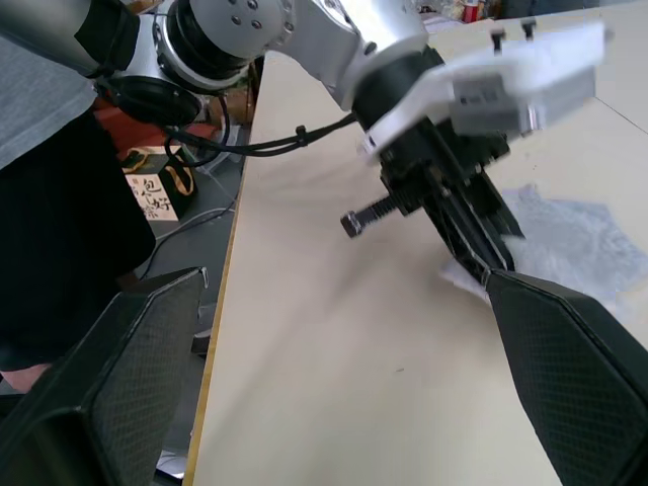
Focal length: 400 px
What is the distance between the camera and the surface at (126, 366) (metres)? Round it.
0.06 metres
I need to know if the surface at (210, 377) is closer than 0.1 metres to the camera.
nope
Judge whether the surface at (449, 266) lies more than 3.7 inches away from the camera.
yep
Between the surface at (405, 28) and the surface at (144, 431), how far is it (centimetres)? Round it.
20 centimetres
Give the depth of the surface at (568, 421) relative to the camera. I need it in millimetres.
69 millimetres
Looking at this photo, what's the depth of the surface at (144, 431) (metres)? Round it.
0.07 metres
